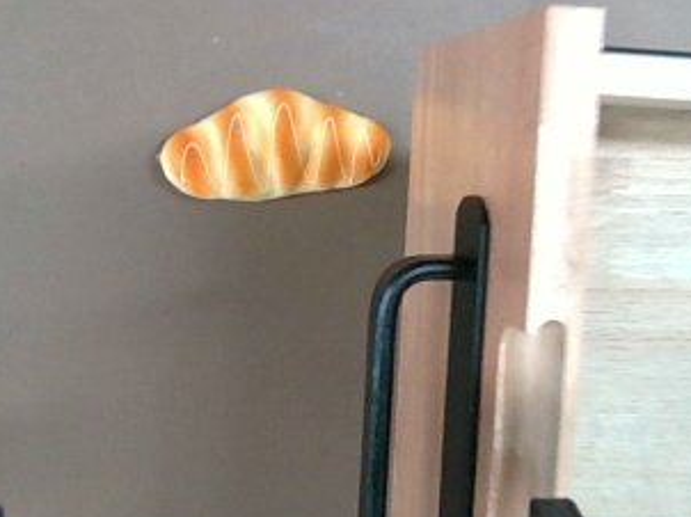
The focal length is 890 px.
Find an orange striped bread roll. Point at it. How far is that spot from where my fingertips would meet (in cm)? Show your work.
Where the fingertips would meet: at (261, 476), depth: about 16.3 cm
Orange striped bread roll: at (278, 142), depth: about 50.6 cm
Ahead = object depth - fingertip depth = 50.6 - 16.3 = 34.3 cm
Right of the fingertips: about -1.6 cm
Down from the fingertips: about -8.0 cm
Distance = sqrt(ahead^2 + right^2 + down^2) = sqrt(34.3^2 + (-1.6)^2 + (-8.0)^2) = 35.3 cm
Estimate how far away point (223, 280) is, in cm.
54.4
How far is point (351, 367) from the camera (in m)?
0.56
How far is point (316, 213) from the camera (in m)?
0.55
